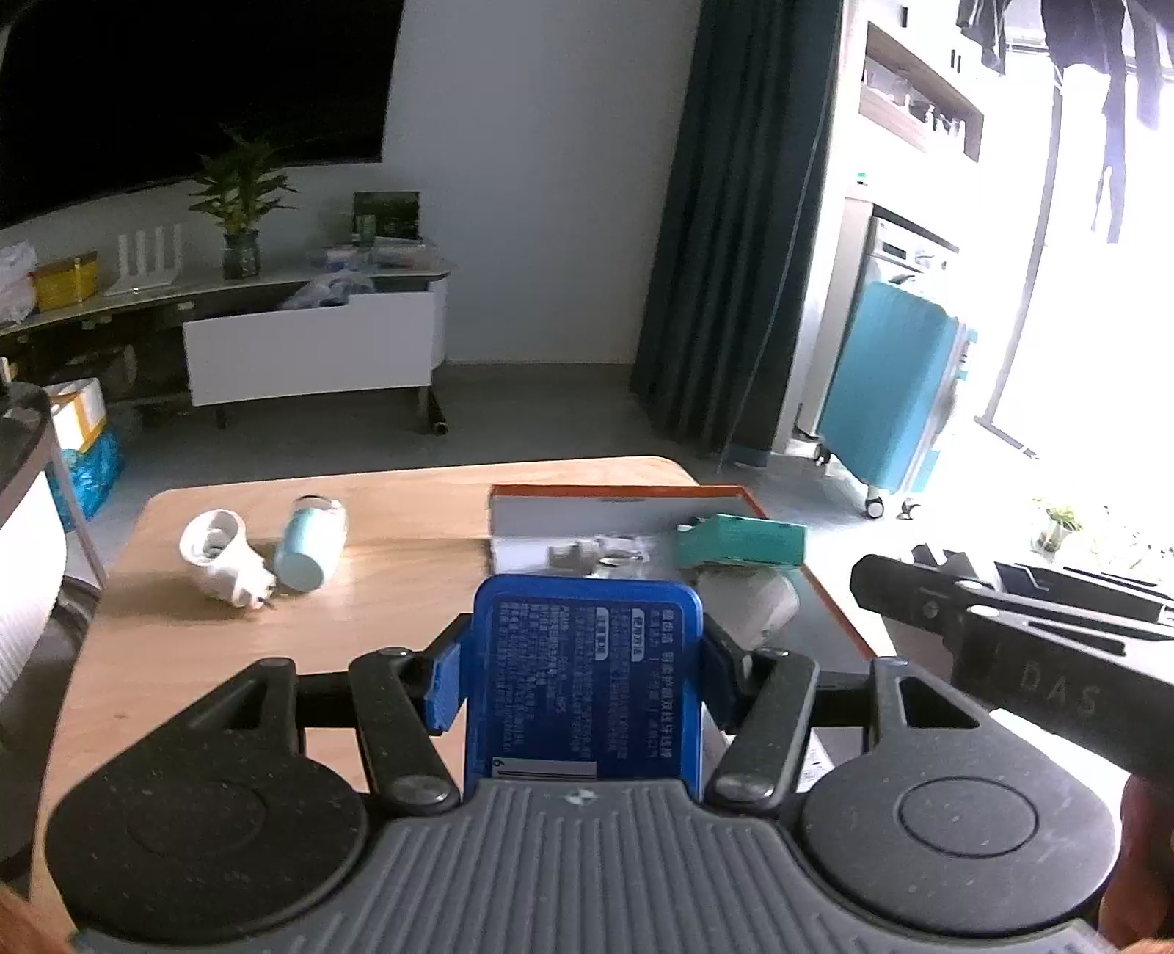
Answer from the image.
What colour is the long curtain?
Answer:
The curtain is a dark blue-green.
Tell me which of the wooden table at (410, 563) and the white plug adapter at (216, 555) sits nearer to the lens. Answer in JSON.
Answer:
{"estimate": "white plug adapter"}
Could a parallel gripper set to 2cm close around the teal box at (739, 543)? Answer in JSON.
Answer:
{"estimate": false}
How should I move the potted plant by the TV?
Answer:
Hold its glass vase firmly and keep it upright so it doesn't spill or break.
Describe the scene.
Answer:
A gripper holds a flat package covered in printed text above a table, where an open box and a few small items sit. Behind it is a living room with a large TV, a low cabinet and a curtain. On the right, a suitcase stands in a bright area with clothes hanging overhead.
